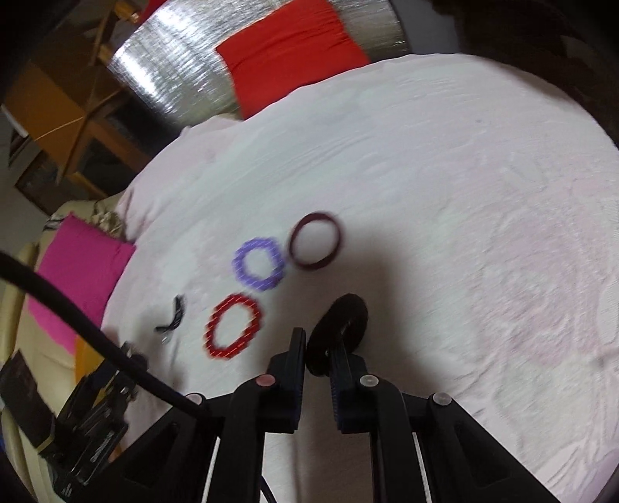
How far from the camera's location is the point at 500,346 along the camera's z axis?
99 millimetres

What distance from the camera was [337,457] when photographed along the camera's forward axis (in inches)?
4.37

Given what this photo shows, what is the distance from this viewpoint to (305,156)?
25.4 cm

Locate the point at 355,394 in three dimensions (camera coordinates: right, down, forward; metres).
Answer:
(0.015, 0.043, 0.075)

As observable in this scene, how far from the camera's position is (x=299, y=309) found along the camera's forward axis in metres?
0.170

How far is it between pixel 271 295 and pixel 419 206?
5.30 inches

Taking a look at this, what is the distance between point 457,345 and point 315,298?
10.0cm

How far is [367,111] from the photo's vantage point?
0.251m

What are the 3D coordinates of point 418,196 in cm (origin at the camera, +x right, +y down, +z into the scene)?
(8.1, -5.9, 16.6)

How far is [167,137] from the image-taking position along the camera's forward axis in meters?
0.773

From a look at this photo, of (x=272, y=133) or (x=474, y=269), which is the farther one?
(x=272, y=133)

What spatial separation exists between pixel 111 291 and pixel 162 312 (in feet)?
1.232

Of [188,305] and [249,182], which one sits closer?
[188,305]

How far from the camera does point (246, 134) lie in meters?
0.412

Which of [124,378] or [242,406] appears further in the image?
[124,378]

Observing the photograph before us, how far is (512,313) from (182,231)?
405 mm

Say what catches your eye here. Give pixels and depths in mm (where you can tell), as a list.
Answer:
- red bead bracelet (231, 327)
- purple bead bracelet (258, 264)
- black scrunchie (344, 313): 120 mm

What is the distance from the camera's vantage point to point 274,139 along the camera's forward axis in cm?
32.5
